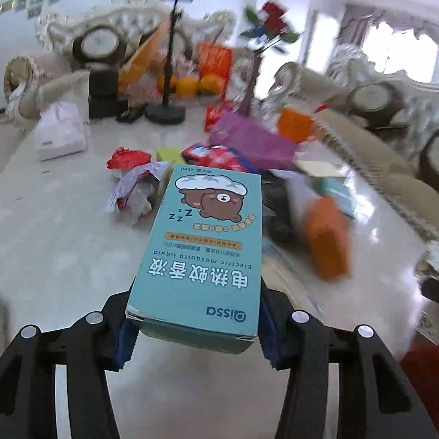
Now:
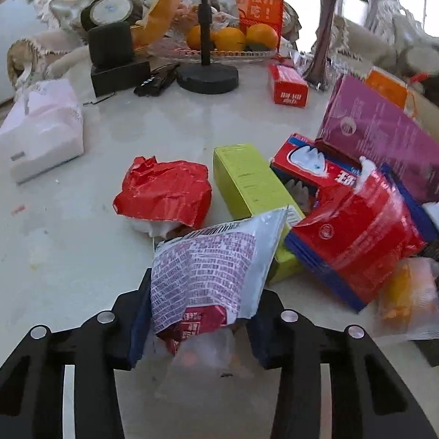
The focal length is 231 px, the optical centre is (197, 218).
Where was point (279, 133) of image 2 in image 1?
hidden
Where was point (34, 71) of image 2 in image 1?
[27, 89]
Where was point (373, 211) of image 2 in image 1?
[214, 160]
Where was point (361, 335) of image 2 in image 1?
on the gripper
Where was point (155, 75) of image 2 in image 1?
[130, 109]
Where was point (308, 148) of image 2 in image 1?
[203, 148]
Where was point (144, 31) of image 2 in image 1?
[127, 75]
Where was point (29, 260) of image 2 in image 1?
[54, 192]
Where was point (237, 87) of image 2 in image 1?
[184, 121]
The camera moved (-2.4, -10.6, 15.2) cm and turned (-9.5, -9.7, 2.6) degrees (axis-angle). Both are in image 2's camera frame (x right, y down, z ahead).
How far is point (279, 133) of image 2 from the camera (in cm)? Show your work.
Match in image 1: hidden, so can't triangulate
Depth by eye ≈ 22.9 cm
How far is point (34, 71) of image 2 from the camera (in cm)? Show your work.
Match in image 1: (27, 89)
Lens distortion: too large to triangulate
Depth by eye ≈ 84.0 cm
